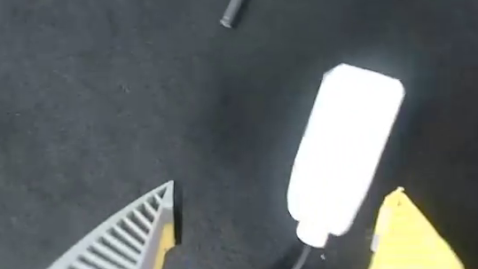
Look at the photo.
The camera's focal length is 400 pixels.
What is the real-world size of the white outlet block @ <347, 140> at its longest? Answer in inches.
Estimated 2.3 in.

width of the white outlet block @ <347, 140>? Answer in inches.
Roughly 0.9 in.

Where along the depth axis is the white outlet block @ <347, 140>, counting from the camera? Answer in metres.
It's roughly 0.116 m from the lens.

